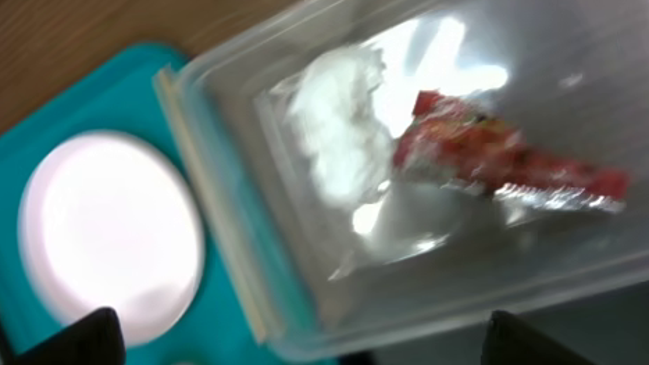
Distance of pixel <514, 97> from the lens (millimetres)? ~303 millimeters.
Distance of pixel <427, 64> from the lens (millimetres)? ~312 millimeters.
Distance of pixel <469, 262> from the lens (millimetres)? ~321 millimeters.
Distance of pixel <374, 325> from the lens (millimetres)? ~277 millimeters.
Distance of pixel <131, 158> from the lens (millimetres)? ~366 millimeters.
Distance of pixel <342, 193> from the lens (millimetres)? ~312 millimeters.
